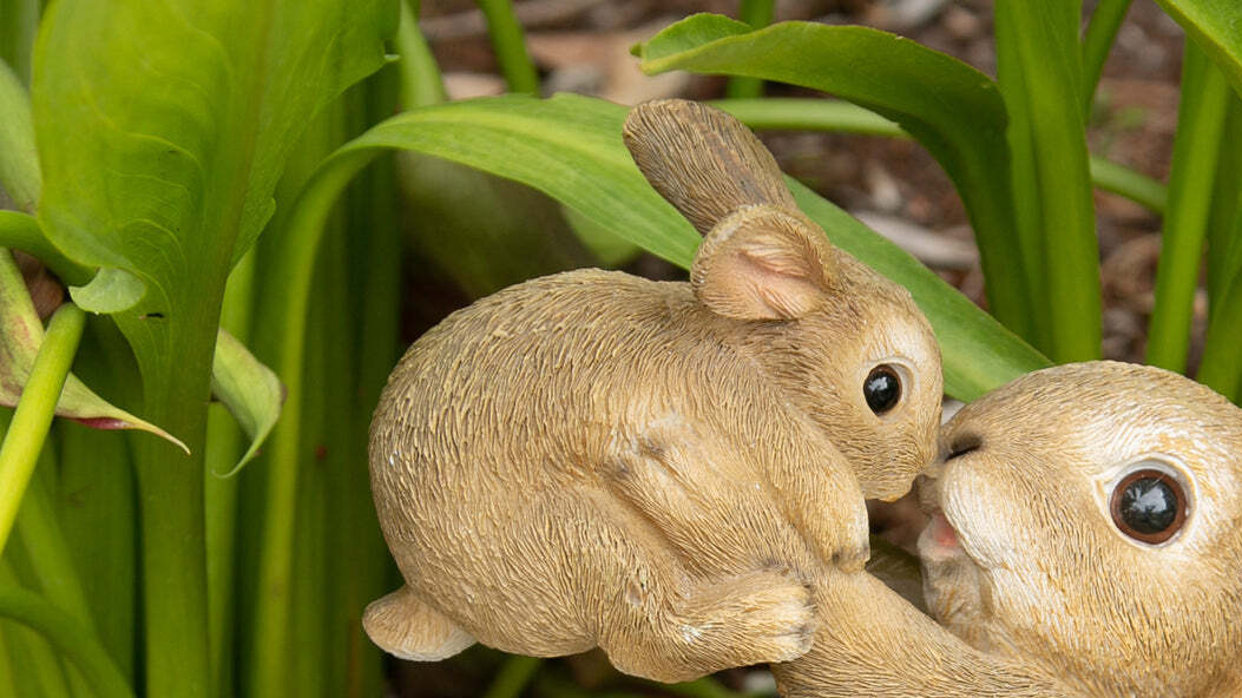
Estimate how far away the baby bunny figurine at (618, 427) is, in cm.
129.1
